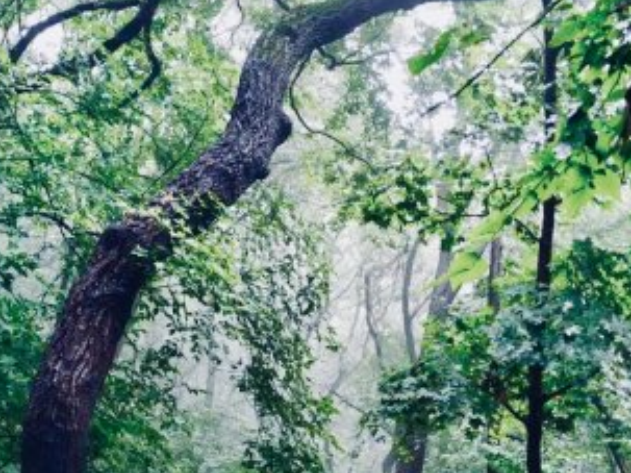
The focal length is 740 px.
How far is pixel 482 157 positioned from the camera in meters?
4.47

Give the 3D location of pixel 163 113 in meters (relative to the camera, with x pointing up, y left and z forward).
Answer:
(1.51, 1.89, 9.28)

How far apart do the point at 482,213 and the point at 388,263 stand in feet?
59.3

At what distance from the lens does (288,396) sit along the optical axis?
632 centimetres

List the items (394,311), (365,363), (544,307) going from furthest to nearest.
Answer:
1. (394,311)
2. (365,363)
3. (544,307)

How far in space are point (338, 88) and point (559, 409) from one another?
38.7 ft

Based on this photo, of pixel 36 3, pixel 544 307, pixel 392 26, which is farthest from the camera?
pixel 392 26

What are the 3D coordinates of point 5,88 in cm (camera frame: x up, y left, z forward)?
(131, 278, 669)

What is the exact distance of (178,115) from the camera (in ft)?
30.6

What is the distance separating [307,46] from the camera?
23.1ft

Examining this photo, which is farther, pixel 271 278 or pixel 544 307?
pixel 271 278

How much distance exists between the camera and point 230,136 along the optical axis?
625 centimetres

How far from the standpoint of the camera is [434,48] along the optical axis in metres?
1.85

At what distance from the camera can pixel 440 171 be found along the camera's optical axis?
13.5ft

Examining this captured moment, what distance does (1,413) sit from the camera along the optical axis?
22.0ft

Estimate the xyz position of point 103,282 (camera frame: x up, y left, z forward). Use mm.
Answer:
(-325, 1487, 5143)

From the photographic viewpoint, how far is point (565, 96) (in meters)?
3.91

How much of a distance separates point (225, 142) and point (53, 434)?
277 cm

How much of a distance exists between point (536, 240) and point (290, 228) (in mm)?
3345

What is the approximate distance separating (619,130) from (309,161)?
30.8ft

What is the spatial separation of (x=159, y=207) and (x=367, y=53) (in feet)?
22.4

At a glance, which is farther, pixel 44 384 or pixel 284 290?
pixel 284 290
